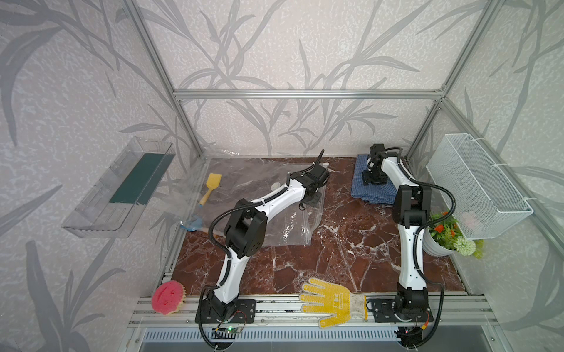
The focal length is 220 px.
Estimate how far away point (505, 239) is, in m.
0.70
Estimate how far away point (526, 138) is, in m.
0.64
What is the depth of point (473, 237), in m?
0.71
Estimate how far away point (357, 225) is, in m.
0.96
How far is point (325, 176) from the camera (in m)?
0.77
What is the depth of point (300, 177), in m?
0.70
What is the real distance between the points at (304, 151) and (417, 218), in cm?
72.0
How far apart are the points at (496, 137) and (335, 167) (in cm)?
65.7
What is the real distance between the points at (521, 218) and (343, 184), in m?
0.64
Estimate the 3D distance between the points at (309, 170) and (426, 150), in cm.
73.6
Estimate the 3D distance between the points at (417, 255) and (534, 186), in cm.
38.0
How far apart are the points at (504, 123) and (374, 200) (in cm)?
51.6
